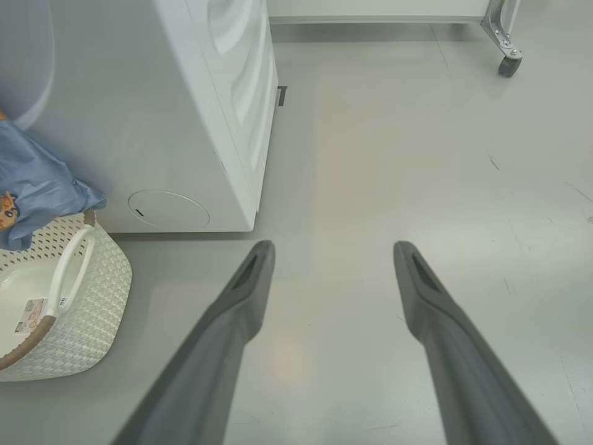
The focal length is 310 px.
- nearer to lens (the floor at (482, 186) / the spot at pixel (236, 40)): the spot at pixel (236, 40)
